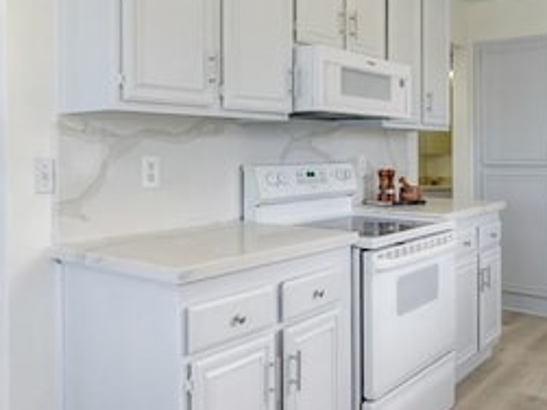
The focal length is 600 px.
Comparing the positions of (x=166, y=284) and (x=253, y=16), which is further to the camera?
(x=253, y=16)

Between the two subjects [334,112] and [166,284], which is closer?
[166,284]

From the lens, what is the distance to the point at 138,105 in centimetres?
184

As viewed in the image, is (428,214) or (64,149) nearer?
(64,149)

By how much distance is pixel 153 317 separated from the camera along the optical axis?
167 centimetres

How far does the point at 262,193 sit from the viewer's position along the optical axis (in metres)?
2.65

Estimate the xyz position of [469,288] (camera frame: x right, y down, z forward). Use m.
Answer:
(1.03, 0.43, 3.18)

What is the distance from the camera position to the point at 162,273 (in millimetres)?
1595

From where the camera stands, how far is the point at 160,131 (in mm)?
2269

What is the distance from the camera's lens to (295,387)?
1975 mm

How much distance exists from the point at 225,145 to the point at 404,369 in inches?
46.2

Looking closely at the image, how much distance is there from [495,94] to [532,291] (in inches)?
58.0

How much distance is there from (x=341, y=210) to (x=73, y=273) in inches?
61.4

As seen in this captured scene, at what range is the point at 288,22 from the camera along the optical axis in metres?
2.37

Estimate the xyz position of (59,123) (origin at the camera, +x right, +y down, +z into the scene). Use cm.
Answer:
(-70, -27, 196)

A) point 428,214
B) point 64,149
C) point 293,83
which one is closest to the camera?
point 64,149

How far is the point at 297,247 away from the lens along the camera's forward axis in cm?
195

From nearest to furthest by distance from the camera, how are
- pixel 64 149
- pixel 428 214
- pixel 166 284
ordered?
pixel 166 284 < pixel 64 149 < pixel 428 214

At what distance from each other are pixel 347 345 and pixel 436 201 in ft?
4.95

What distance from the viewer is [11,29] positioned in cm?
182

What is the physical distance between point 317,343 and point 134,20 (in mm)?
1210

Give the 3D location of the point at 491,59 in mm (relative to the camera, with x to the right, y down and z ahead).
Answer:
(1672, -1122, 4498)

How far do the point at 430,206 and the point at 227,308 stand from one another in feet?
5.99
